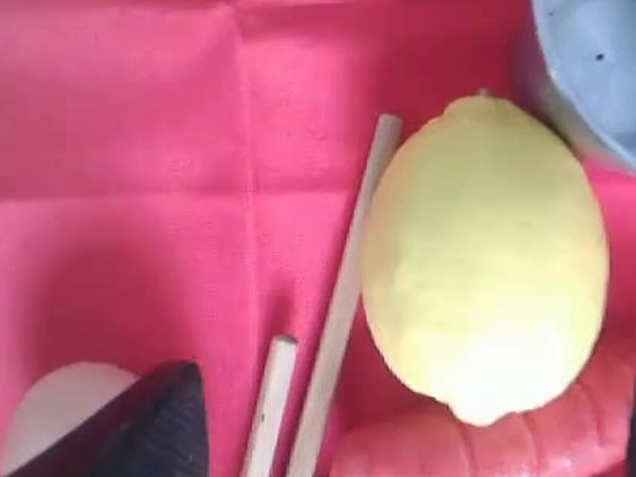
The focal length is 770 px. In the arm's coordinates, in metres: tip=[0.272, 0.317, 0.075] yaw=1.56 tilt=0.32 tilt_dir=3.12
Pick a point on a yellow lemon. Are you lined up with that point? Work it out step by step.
Yellow lemon: at (485, 257)
Going straight down, the gripper lands at: (418, 356)
Error right in the image ~ 0.013 m
Error up in the image ~ 0.022 m
Image right, in the arm's axes = (cos(yaw), sin(yaw)) = (cos(1.56), sin(1.56)) = (0.011, 1.000)
Image up, in the arm's axes = (-sin(yaw), cos(yaw)) = (-1.000, 0.011)
Move = error right * image right + error up * image up = 0.013 * (0.011, 1.000) + 0.022 * (-1.000, 0.011) = (-0.022, 0.013) m
New position = tip + move = (0.272, 0.317) + (-0.022, 0.013) = (0.250, 0.330) m
Length of the move = sqrt((-0.022)**2 + 0.013**2) = 0.026 m
Lined up (within 0.02 m)? 0.026 >= 0.02, so no
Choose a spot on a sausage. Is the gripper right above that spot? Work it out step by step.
Sausage: at (498, 460)
Going straight down, the gripper lands at: (418, 356)
Error right in the image ~ 0.020 m
Error up in the image ~ -0.028 m
Image right, in the arm's axes = (cos(yaw), sin(yaw)) = (cos(1.56), sin(1.56)) = (0.011, 1.000)
Image up, in the arm's axes = (-sin(yaw), cos(yaw)) = (-1.000, 0.011)
Move = error right * image right + error up * image up = 0.020 * (0.011, 1.000) + (-0.028) * (-1.000, 0.011) = (0.028, 0.020) m
New position = tip + move = (0.272, 0.317) + (0.028, 0.020) = (0.300, 0.337) m
Length of the move = sqrt(0.028**2 + 0.020**2) = 0.034 m
Lined up (within 0.02 m)? 0.034 >= 0.02, so no
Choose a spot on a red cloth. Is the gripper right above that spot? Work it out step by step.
Red cloth: at (106, 62)
Going straight down, the gripper lands at: (418, 356)
Error right in the image ~ -0.081 m
Error up in the image ~ 0.065 m
Image right, in the arm's axes = (cos(yaw), sin(yaw)) = (cos(1.56), sin(1.56)) = (0.011, 1.000)
Image up, in the arm's axes = (-sin(yaw), cos(yaw)) = (-1.000, 0.011)
Move = error right * image right + error up * image up = -0.081 * (0.011, 1.000) + 0.065 * (-1.000, 0.011) = (-0.066, -0.080) m
New position = tip + move = (0.272, 0.317) + (-0.066, -0.080) = (0.206, 0.237) m
Length of the move = sqrt((-0.066)**2 + (-0.080)**2) = 0.104 m
Lined up (within 0.02 m)? 0.104 >= 0.02, so no
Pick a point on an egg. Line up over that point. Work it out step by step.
Egg: at (62, 406)
Going straight down, the gripper lands at: (418, 356)
Error right in the image ~ -0.083 m
Error up in the image ~ -0.018 m
Image right, in the arm's axes = (cos(yaw), sin(yaw)) = (cos(1.56), sin(1.56)) = (0.011, 1.000)
Image up, in the arm's axes = (-sin(yaw), cos(yaw)) = (-1.000, 0.011)
Move = error right * image right + error up * image up = -0.083 * (0.011, 1.000) + (-0.018) * (-1.000, 0.011) = (0.017, -0.083) m
New position = tip + move = (0.272, 0.317) + (0.017, -0.083) = (0.289, 0.234) m
Length of the move = sqrt(0.017**2 + (-0.083)**2) = 0.085 m
Already lined up (within 0.02 m)? 0.085 >= 0.02, so no
